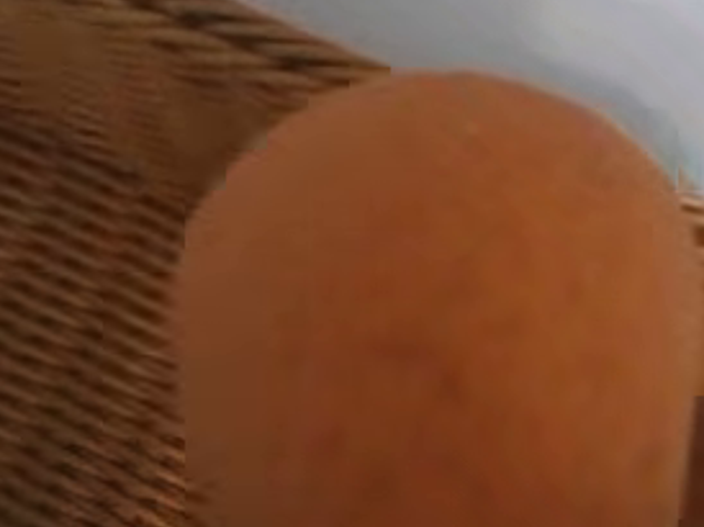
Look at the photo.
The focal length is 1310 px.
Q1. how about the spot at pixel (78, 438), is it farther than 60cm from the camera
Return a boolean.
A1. False

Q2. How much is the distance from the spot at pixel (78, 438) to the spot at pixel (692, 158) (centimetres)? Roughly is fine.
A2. 17cm

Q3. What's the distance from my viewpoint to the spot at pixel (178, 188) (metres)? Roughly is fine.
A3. 0.34m

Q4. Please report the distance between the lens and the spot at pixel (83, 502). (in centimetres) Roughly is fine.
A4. 33cm

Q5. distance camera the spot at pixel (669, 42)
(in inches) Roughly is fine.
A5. 13in

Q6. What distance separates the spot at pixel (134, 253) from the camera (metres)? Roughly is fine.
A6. 0.34m

